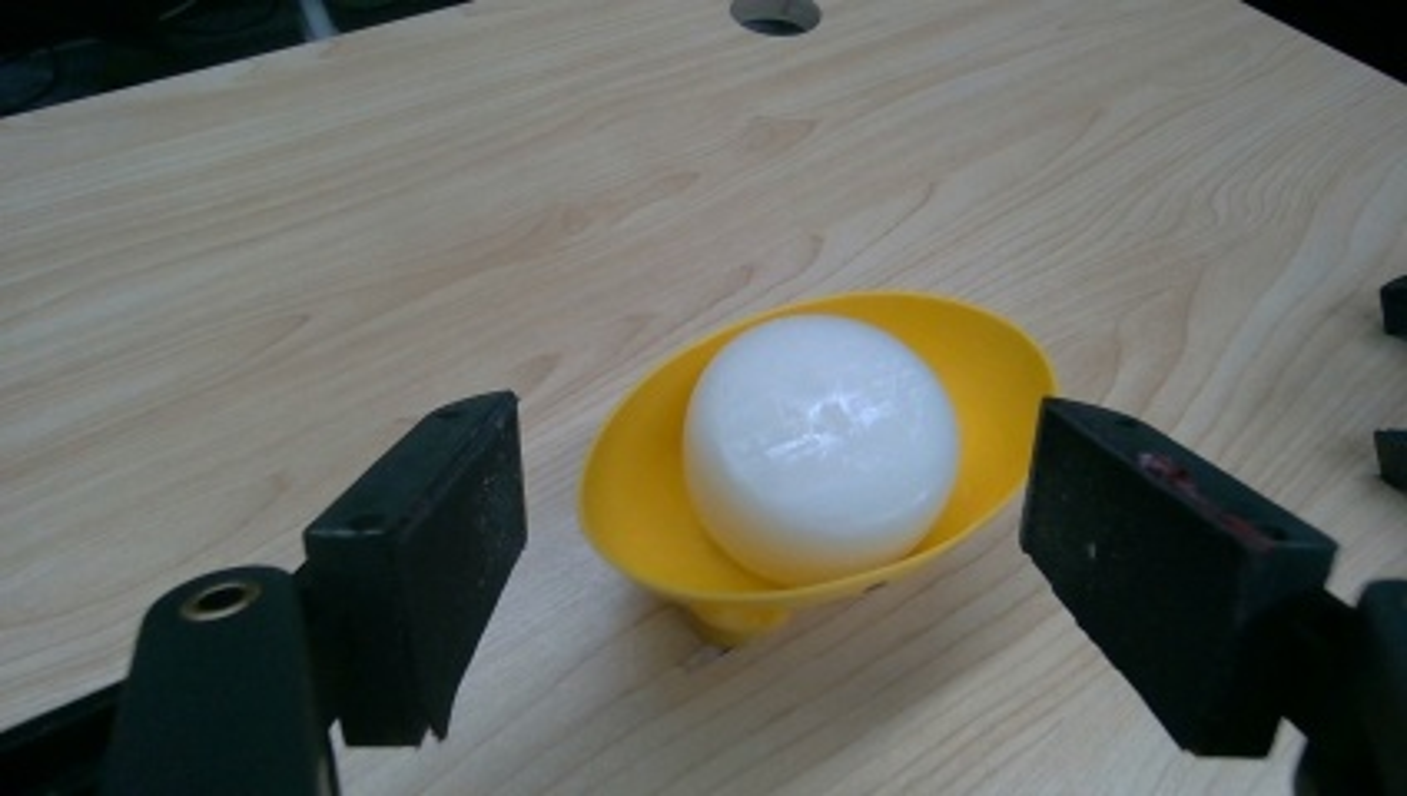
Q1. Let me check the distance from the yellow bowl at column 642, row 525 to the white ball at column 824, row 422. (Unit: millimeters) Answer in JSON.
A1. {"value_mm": 51}

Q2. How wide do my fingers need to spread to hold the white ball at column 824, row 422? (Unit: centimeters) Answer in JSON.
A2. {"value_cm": 6.3}

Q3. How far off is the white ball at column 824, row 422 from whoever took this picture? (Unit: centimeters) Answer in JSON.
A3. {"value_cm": 16.4}

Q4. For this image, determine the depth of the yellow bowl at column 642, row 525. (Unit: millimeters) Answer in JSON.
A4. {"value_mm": 175}

